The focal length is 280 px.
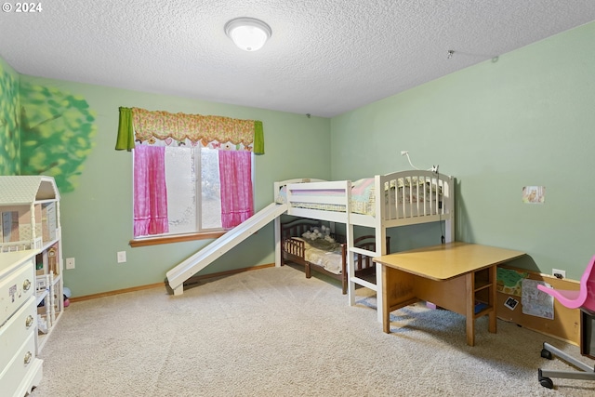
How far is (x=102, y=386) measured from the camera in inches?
65.0

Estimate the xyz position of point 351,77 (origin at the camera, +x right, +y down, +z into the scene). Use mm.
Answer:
(548, -1218, 2865)

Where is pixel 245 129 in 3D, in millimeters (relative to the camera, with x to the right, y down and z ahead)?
(-684, -912, 3770)

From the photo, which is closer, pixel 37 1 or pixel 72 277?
pixel 37 1

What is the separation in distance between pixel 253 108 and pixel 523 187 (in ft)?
10.2

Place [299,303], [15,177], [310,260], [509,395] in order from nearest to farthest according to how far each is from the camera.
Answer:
[509,395] < [15,177] < [299,303] < [310,260]

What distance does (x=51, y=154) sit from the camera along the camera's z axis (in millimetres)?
2779

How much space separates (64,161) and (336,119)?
3416 mm

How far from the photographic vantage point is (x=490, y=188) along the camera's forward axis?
2543 millimetres

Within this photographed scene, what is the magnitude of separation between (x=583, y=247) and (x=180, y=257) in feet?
12.3

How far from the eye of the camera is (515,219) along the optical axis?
7.82 feet

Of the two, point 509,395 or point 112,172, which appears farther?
point 112,172

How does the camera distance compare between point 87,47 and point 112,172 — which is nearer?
point 87,47

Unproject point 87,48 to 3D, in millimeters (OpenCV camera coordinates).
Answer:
(-1631, -1165, 2213)

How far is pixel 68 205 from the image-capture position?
9.46ft

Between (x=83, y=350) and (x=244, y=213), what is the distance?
2.17m

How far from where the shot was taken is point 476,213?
8.73 ft

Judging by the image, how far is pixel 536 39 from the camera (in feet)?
7.12

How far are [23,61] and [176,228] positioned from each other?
2.05 metres

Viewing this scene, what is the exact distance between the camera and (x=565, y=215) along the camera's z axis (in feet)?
6.90

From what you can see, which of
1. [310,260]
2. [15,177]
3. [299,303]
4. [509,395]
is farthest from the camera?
[310,260]

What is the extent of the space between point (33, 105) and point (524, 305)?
4683mm

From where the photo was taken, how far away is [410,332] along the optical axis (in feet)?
7.21
